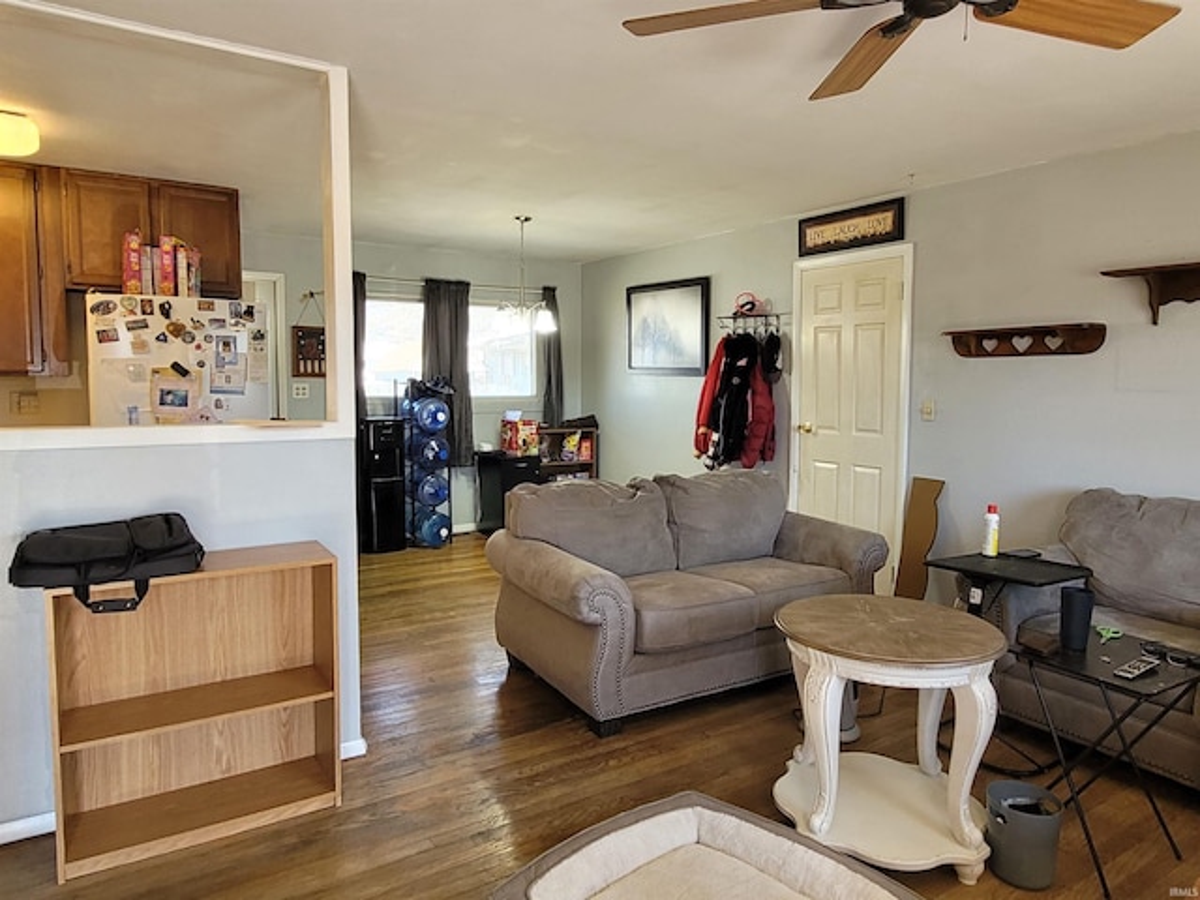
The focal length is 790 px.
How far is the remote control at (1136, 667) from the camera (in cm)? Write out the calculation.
Edge pixels: (1118, 677), (1156, 659)
Actual size across the line of sight: about 11.9 cm
Apparent size = sqrt((1156 - 1118)^2 + (677 - 659)^2) = 42 px
Distance = focal length * actual size / apparent size = 790 * 11.9 / 42 = 223.8 cm
